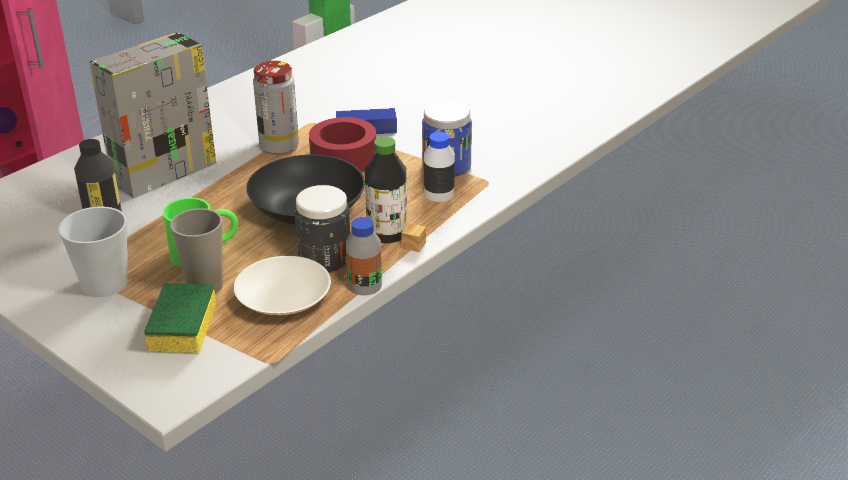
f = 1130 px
If you measured straight from the surface at (531, 372) to the jar at (452, 125) with a ruler, what would you get? (Unit: feet) Round it.
Answer: 3 ft
If you measured from the camera, would the bottle at (363, 258) or the surface at (279, 104) be closer?
Answer: the bottle at (363, 258)
Where along the depth axis is the jar at (452, 125), counting from the camera? (Unit: feet) Round it.
Answer: 6 ft
Along the viewing direction, how far away is the sponge at (180, 318)? (Unit: feet) Round it.
Answer: 5 ft
